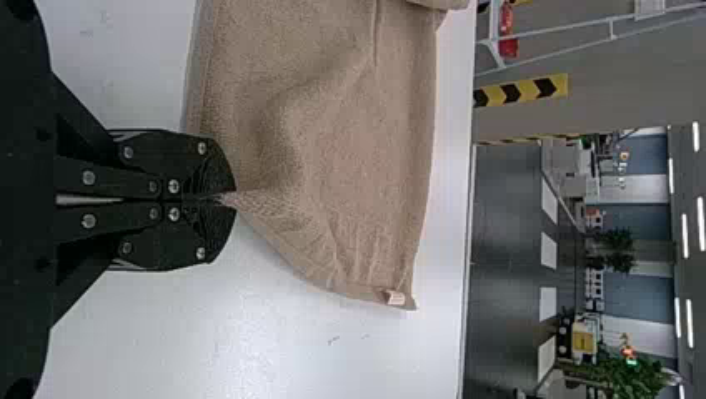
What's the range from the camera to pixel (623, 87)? 76.0 in
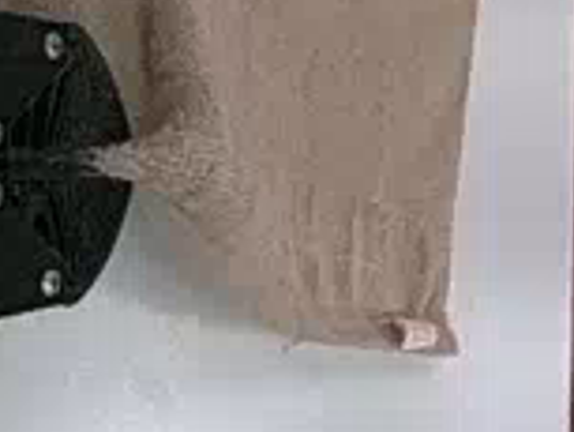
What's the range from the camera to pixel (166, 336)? 11.9 in
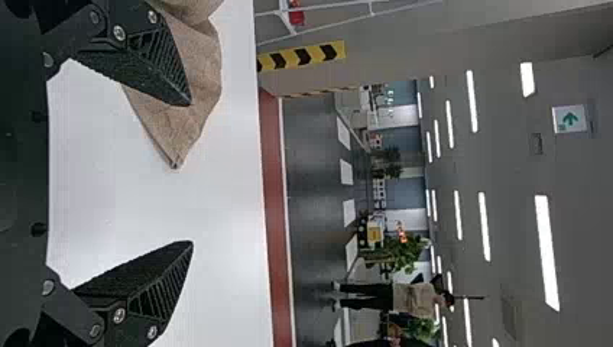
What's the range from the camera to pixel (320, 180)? 189.2 in
